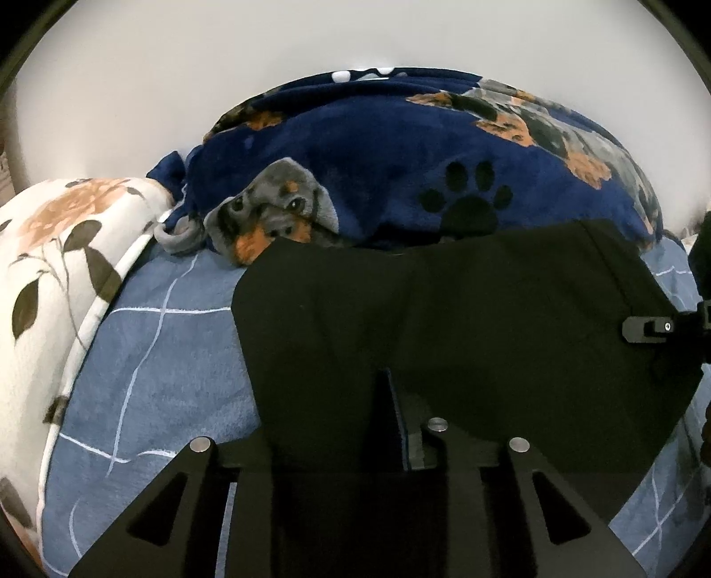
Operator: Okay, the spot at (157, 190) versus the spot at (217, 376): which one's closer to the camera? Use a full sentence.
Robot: In the depth comparison of the spot at (157, 190) and the spot at (217, 376), the closer one is the spot at (217, 376).
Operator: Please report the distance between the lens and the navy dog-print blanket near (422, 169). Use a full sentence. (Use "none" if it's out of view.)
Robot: The camera is separated from the navy dog-print blanket near (422, 169) by 7.2 inches.
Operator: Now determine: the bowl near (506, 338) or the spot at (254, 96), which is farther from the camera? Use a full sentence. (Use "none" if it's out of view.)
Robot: none
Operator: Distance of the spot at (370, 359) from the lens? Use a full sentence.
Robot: The distance between the camera and the spot at (370, 359) comes out to 5.1 inches.
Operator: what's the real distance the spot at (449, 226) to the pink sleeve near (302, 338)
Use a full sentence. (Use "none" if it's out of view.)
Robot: none
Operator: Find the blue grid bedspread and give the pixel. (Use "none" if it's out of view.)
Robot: (169, 356)
